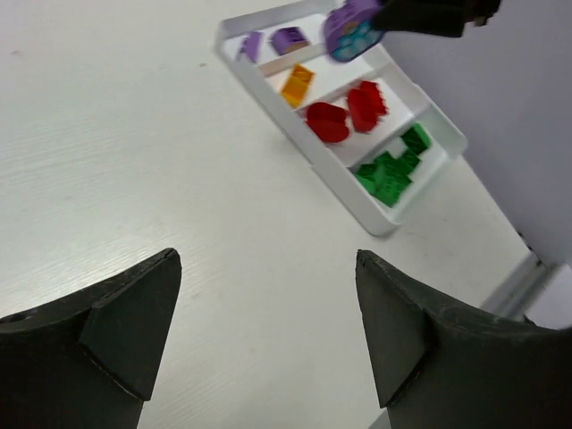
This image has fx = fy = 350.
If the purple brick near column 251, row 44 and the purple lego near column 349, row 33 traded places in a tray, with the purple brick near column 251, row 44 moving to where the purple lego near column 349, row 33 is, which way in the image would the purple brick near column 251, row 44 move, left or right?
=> Right.
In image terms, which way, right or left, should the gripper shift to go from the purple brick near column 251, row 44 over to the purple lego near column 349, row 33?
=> Right.
